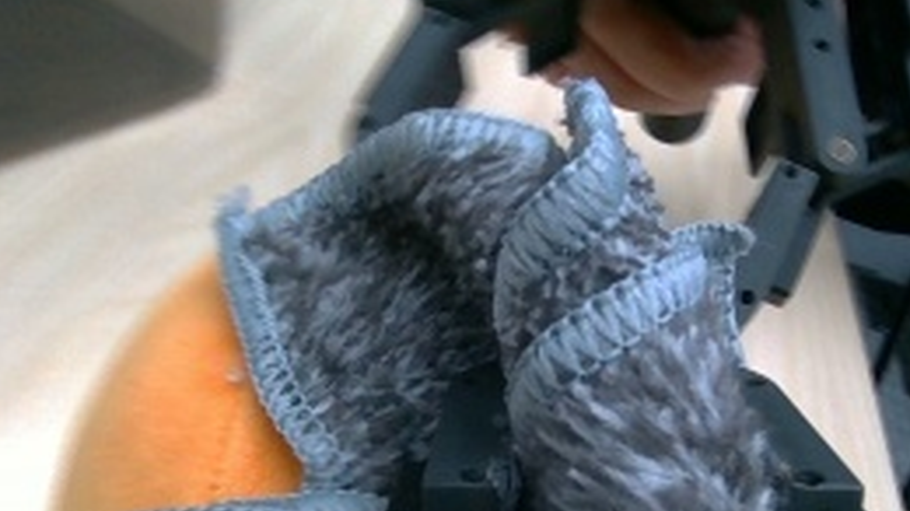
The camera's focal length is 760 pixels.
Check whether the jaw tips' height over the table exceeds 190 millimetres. no
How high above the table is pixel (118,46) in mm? 0 millimetres
